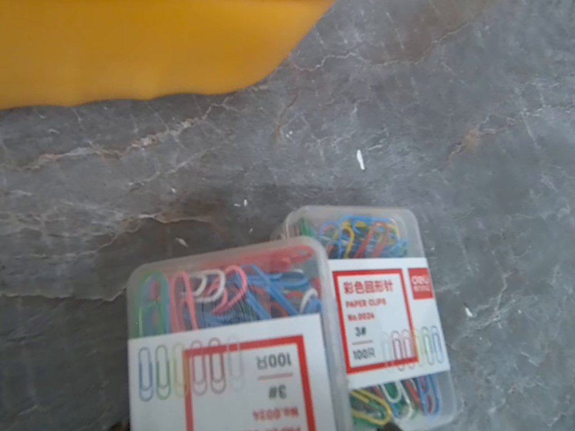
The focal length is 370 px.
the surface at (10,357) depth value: 0.090 m.
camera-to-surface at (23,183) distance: 0.102 m.
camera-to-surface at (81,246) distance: 0.106 m.
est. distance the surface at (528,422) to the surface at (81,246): 0.201 m.
